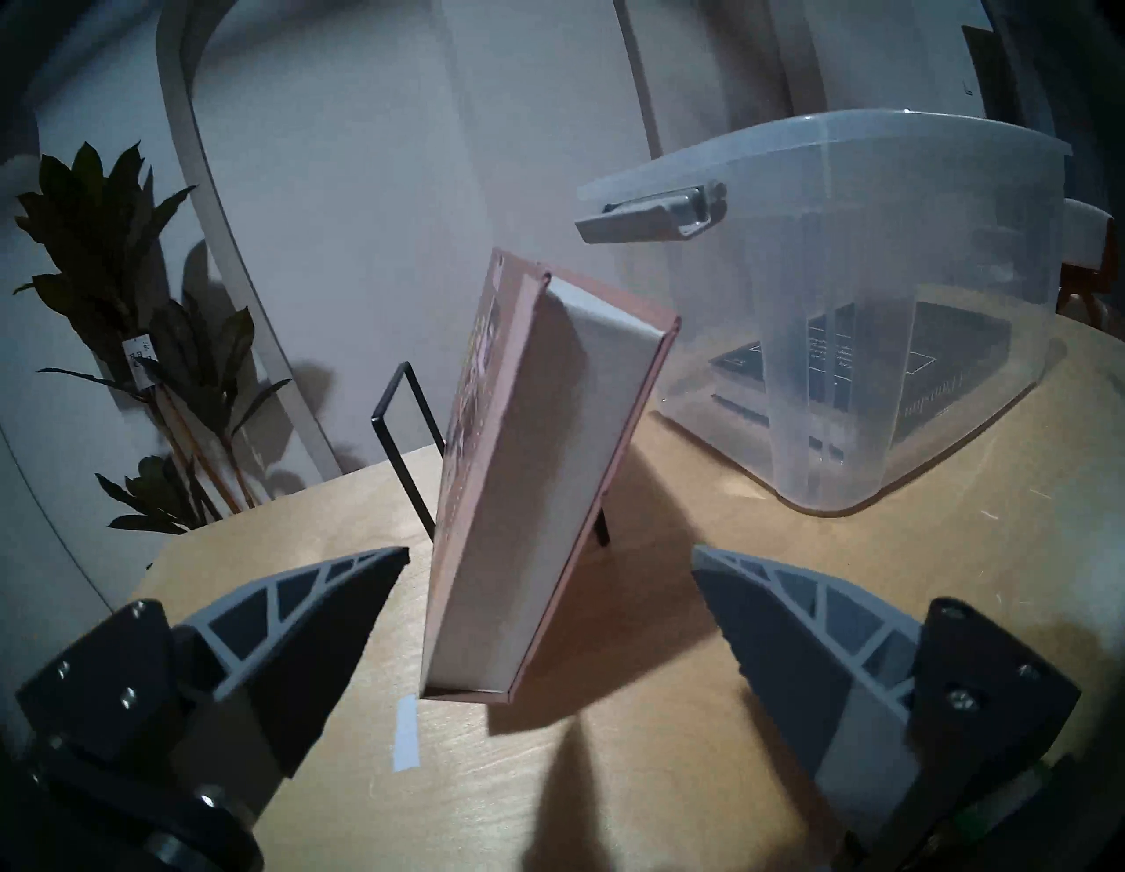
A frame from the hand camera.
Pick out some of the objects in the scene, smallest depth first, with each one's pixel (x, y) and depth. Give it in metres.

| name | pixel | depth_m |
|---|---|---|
| pink hardcover book | [561, 368] | 0.117 |
| clear plastic bin | [856, 294] | 0.184 |
| white tape piece | [405, 750] | 0.198 |

